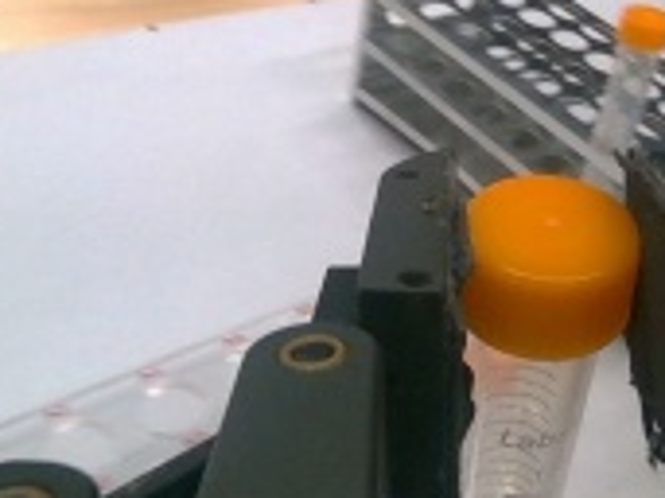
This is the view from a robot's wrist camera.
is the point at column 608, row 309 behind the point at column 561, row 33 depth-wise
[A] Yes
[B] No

[B] No

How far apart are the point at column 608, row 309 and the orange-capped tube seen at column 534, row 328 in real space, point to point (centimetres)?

0.9 centimeters

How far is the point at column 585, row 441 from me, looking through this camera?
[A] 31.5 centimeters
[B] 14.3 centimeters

[A] 31.5 centimeters

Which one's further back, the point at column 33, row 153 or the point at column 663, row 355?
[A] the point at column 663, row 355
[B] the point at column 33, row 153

[B] the point at column 33, row 153

